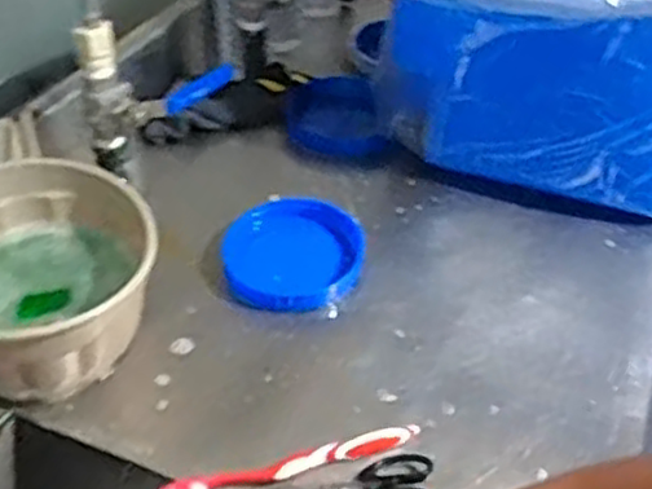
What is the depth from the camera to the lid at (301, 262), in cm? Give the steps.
Opposite edges: (219, 255), (365, 255)
Real span parallel to the image plane ~ 13.1 cm
Apparent span = 365 - 219 = 146 px
Focal length ~ 860 px
Depth = focal length * real span / apparent span = 860 * 13.1 / 146 = 77.2 cm
